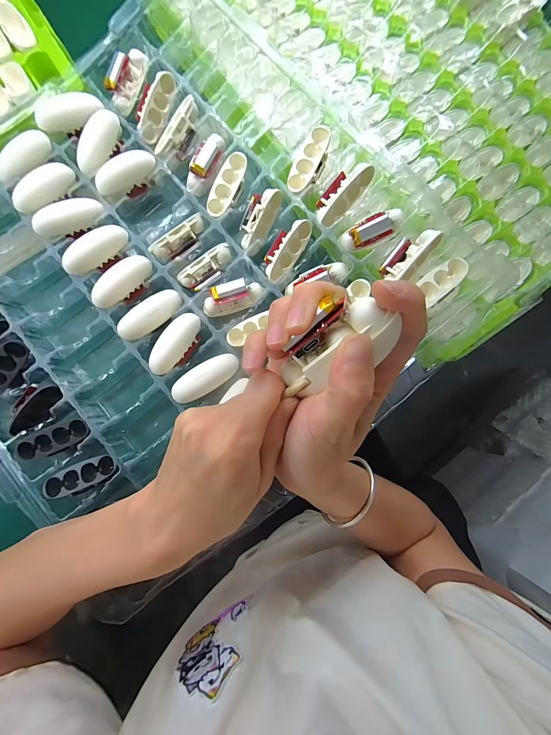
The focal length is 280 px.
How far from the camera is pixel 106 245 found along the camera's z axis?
0.919 feet

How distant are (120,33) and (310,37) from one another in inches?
8.44

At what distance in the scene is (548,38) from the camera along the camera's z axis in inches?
13.69

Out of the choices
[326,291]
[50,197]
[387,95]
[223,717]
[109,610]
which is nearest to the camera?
[326,291]

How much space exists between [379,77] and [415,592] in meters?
0.524

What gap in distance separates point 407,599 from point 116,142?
19.43 inches

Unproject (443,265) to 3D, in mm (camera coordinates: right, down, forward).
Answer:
(147, -89, 245)

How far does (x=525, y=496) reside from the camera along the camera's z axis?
659 mm

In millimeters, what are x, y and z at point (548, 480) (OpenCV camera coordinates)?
(633, 262, 650)

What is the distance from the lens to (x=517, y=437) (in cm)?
82.0

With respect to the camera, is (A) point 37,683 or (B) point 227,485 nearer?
(B) point 227,485

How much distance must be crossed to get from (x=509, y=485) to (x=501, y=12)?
2.835ft

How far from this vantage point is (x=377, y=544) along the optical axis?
255mm

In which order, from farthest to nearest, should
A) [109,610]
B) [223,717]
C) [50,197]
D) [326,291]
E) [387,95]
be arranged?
[387,95] > [50,197] > [109,610] > [223,717] > [326,291]

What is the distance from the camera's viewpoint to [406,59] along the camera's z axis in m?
0.339

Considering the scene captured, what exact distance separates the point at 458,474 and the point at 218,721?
85.9 cm

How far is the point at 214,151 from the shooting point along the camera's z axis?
28.5cm

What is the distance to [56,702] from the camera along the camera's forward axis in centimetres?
16.5

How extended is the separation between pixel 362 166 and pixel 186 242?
18.3 centimetres

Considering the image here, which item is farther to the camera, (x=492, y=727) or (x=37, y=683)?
(x=37, y=683)

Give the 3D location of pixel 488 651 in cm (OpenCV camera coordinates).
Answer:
(12.1, 16.1, 15.9)

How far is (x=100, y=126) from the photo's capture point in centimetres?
28.8

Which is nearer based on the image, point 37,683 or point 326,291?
point 326,291
